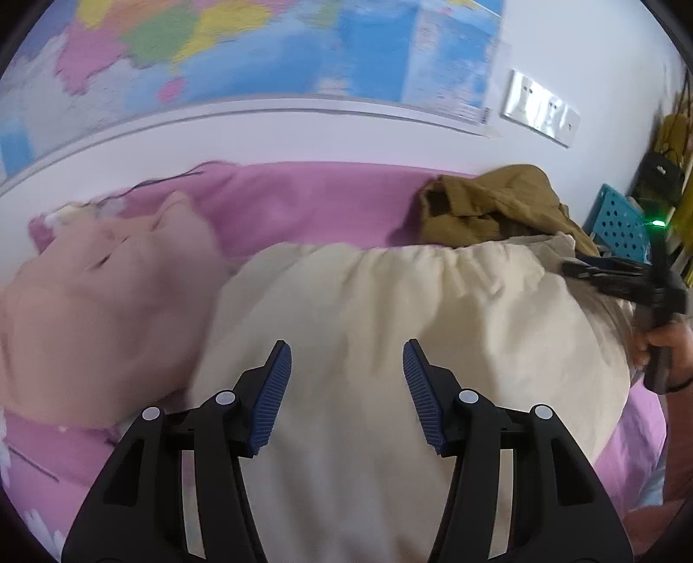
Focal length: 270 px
In the real scene, the point at [357, 180] and the pink bed sheet at pixel [303, 199] are separated by 3 inches, point to point.
The depth of the point at [500, 108] is 12 inches.
The direct distance between the point at [290, 129] and the point at [500, 108] works out to 13 inches.
The distance from the point at [429, 106] to the point at [260, 127] is 9 inches.
